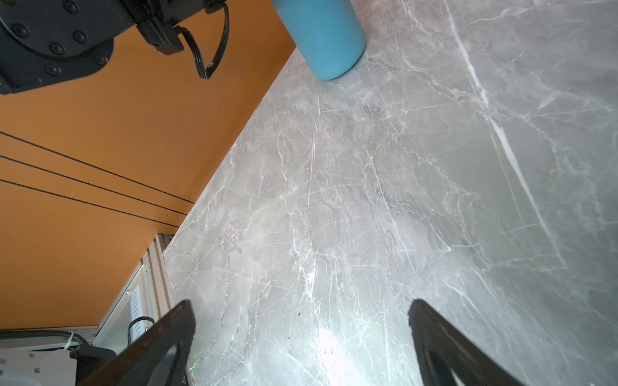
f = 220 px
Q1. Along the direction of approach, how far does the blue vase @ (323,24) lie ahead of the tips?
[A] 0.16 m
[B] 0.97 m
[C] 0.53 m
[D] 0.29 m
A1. D

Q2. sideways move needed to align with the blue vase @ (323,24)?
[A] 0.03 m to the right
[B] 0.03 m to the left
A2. A

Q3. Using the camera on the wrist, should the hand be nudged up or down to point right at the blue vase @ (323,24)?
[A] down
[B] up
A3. B

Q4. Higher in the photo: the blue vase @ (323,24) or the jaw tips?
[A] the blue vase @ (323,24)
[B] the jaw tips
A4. A

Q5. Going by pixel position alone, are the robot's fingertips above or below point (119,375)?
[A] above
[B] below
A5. A

